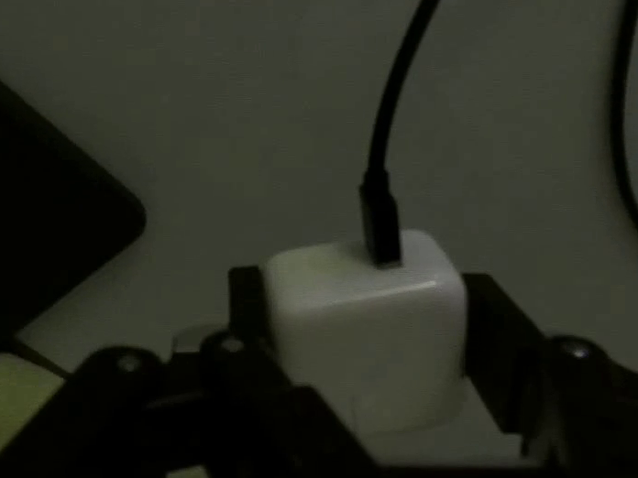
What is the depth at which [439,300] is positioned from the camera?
0.15 meters

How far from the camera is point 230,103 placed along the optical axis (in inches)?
9.27

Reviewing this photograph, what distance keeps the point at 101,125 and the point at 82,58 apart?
0.090 ft

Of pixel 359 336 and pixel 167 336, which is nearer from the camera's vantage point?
pixel 359 336

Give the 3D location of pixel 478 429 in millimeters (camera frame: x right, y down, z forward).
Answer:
(76, 93, 338)

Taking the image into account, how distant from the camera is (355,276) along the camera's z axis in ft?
0.51

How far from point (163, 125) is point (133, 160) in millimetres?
21

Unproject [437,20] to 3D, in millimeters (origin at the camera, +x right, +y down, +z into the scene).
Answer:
(36, -68, 213)

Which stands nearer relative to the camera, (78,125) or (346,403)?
(346,403)

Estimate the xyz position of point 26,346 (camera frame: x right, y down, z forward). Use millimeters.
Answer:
(-148, 55, 328)

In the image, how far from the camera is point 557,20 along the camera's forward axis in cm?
21.1

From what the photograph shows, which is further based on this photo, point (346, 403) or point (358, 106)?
point (358, 106)

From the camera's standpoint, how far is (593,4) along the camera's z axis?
208mm

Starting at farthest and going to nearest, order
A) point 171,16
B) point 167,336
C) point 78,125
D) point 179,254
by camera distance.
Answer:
point 167,336 > point 179,254 > point 78,125 > point 171,16

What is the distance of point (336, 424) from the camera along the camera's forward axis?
0.314 feet

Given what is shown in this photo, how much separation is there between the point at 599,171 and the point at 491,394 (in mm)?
123

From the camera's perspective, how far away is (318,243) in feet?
0.89

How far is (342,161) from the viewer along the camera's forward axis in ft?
0.81

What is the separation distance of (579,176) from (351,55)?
9.1 cm

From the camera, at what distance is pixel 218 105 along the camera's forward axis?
0.24 metres

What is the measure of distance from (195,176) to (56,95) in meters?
0.06

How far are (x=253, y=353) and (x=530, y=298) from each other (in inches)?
7.38

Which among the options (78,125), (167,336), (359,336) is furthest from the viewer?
(167,336)
